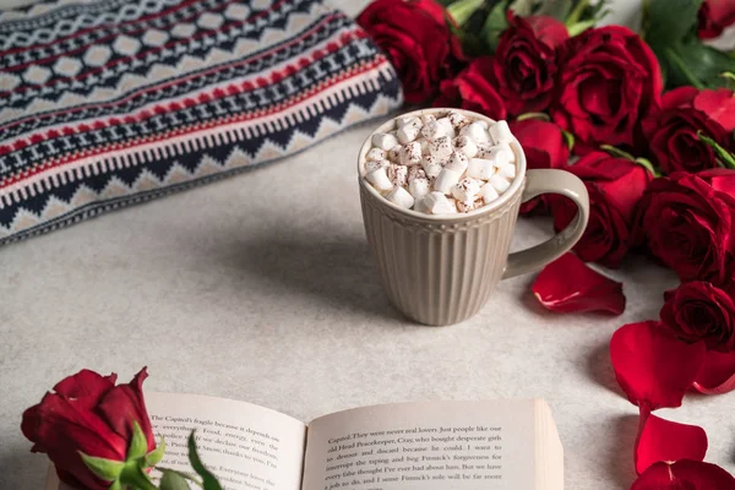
Query: Does the gap between the lens and the pile of marshmallows near [441, 163] exceed 270 mm?
Result: yes
Query: How far would I have to move to get from the pile of marshmallows near [441, 163] to the red rose near [605, 87] in a straight line? Answer in a sentence.
Result: The distance of the pile of marshmallows near [441, 163] from the red rose near [605, 87] is about 164 mm.
Query: Which one's further back, the mug handle near [561, 238] or the spot at [390, 71]? Answer in a sentence.
Result: Between the spot at [390, 71] and the mug handle near [561, 238], the one that lies farther from the camera is the spot at [390, 71].
Query: I need the actual distance from the spot at [618, 179] to the mug handle near [561, 238], not the on-screen one. Answer in a sentence.
Result: In the real scene, the spot at [618, 179] and the mug handle near [561, 238] are separated by 47 mm, point to point.
